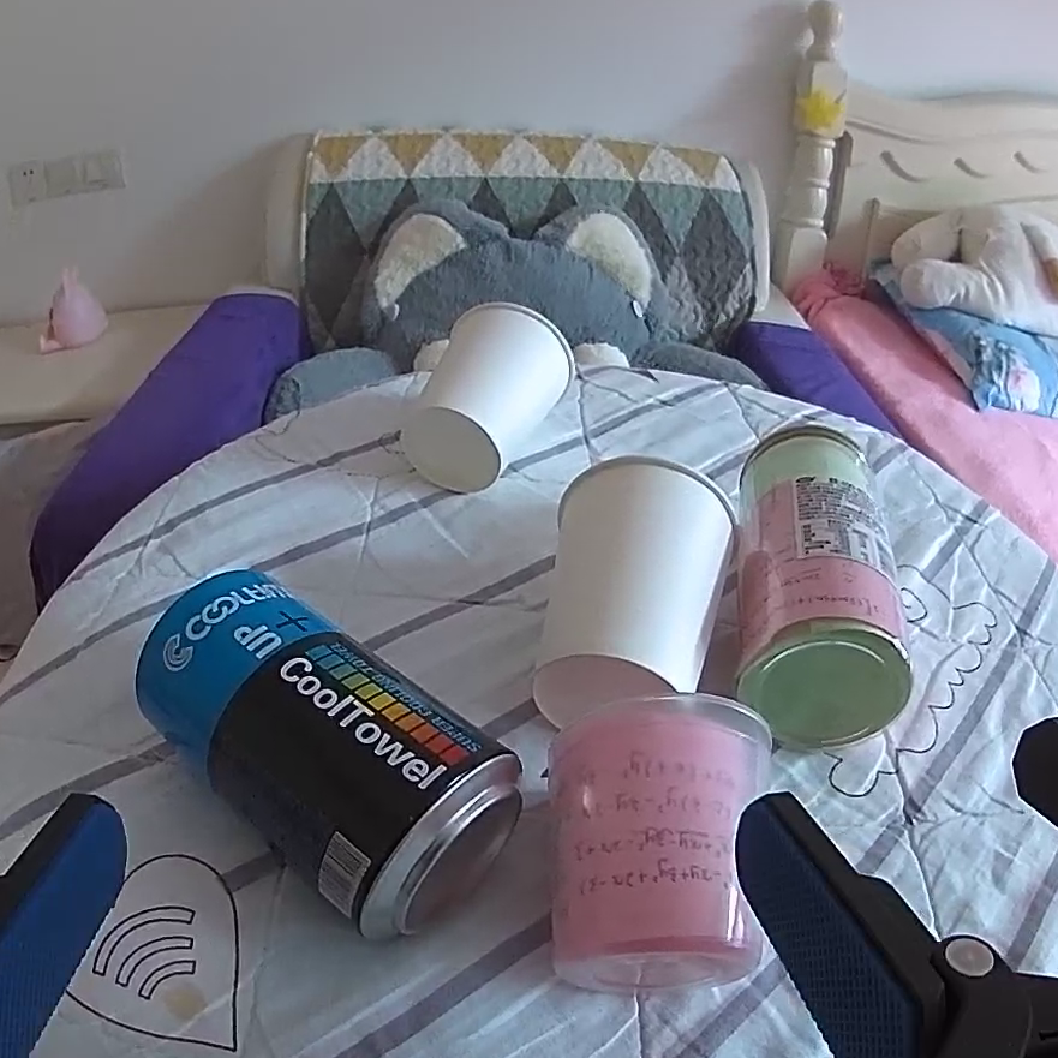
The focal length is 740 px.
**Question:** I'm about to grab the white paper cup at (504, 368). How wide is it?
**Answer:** 5.8 cm

